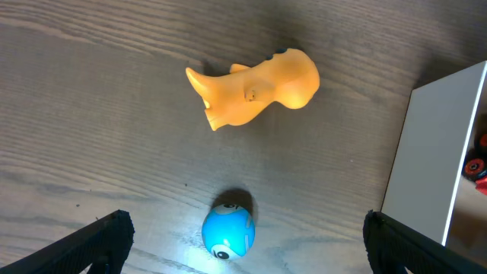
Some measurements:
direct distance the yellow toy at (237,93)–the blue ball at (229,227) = 138 millimeters.
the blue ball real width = 56 millimeters.
